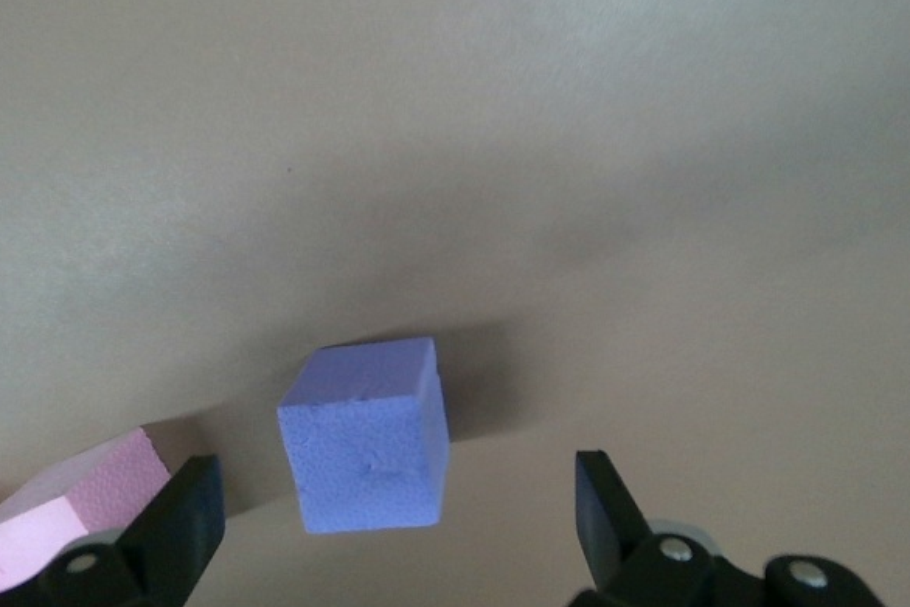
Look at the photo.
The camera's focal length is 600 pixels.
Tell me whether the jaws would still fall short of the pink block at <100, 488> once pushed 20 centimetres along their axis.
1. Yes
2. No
2.

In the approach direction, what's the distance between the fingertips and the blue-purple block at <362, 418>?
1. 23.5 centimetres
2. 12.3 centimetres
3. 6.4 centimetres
3.

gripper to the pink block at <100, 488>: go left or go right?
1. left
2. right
1.

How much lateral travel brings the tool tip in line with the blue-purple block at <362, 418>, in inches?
Left: 0.7 inches

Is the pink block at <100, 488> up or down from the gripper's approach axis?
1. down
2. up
1.

